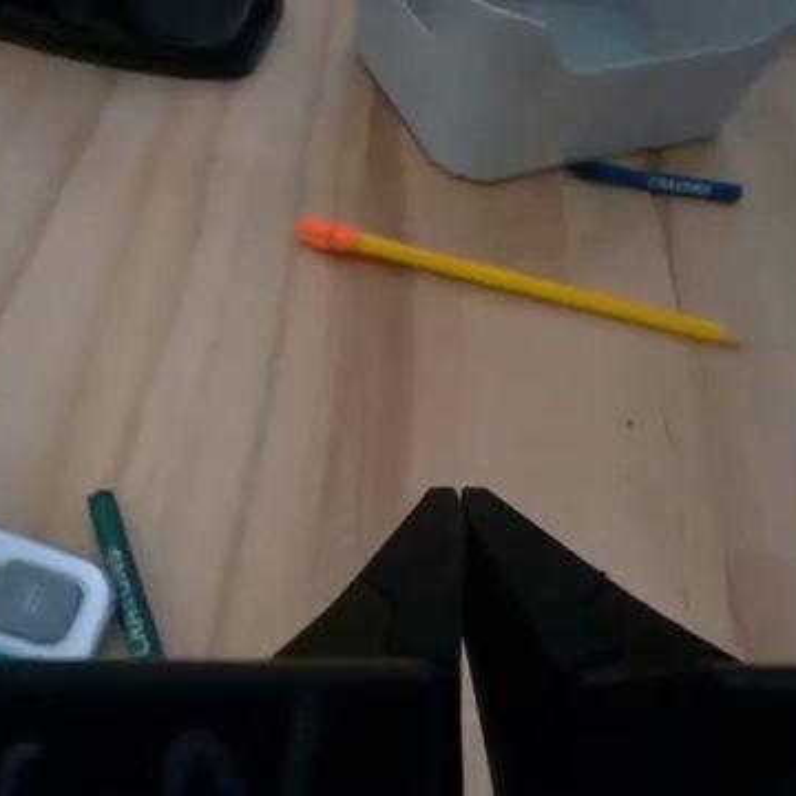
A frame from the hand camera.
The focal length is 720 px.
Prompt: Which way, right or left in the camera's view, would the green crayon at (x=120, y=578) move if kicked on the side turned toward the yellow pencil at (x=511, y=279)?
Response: left

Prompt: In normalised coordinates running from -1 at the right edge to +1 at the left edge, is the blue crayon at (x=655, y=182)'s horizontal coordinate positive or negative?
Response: negative

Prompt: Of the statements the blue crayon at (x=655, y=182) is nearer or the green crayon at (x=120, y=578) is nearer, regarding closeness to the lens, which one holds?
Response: the green crayon is nearer

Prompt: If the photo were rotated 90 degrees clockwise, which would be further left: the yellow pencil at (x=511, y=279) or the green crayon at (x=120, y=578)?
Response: the green crayon

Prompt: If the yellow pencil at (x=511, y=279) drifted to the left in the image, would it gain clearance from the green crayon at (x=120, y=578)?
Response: no

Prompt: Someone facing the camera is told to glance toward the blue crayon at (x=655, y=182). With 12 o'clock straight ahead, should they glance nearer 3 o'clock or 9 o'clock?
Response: 9 o'clock

